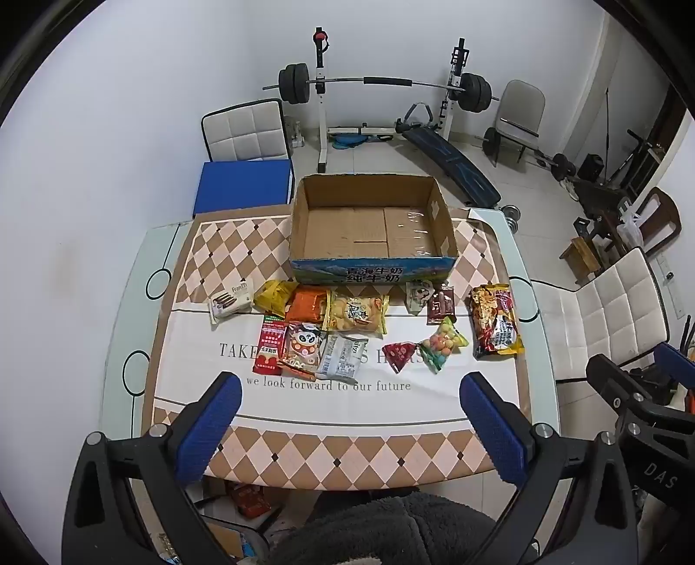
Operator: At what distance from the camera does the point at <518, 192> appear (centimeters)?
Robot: 181.0 cm
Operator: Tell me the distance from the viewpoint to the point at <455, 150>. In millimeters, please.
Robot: 1743 mm
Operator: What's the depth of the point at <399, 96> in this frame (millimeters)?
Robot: 1727 mm
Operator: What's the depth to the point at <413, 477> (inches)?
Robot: 16.1 in
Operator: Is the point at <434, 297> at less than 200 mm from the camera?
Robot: no
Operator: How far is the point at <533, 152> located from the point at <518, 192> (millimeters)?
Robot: 904 mm
